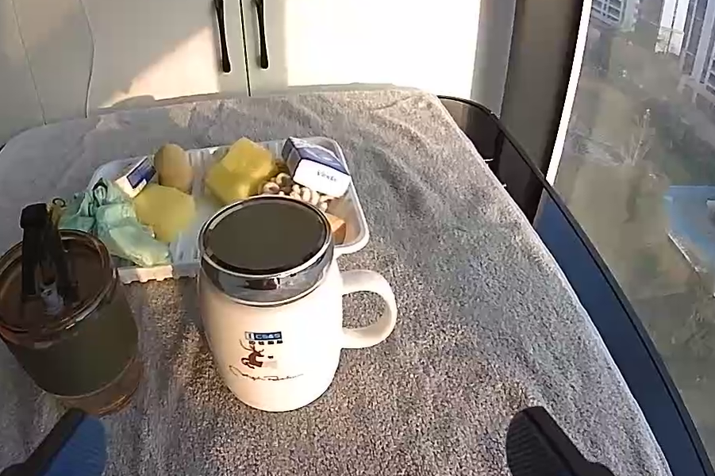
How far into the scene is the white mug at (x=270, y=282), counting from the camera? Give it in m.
0.249 metres
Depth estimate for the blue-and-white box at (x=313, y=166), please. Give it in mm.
432 millimetres
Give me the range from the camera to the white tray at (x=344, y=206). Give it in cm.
44.7 centimetres
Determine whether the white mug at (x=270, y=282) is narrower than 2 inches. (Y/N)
N
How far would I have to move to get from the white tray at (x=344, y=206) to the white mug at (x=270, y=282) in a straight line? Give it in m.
0.216 metres
